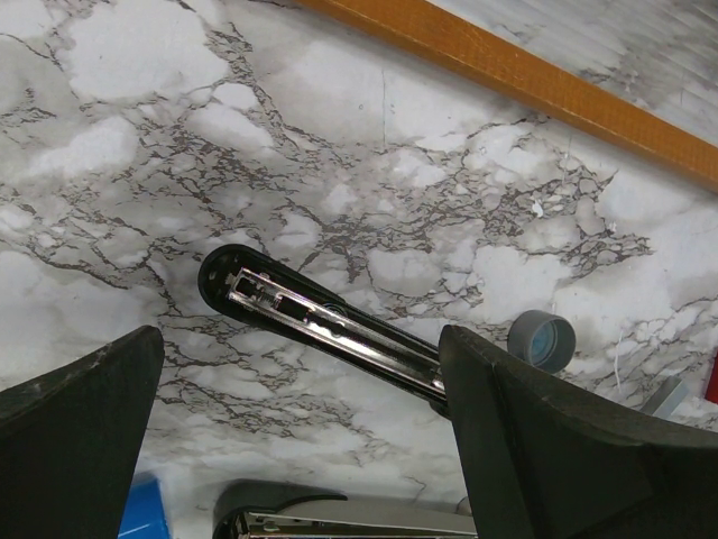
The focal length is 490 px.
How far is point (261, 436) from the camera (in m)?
0.224
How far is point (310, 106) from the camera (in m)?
0.210
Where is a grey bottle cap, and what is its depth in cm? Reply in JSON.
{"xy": [541, 337], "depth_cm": 25.5}
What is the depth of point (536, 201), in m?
0.256
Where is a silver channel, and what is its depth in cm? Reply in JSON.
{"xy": [403, 367], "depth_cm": 21.7}
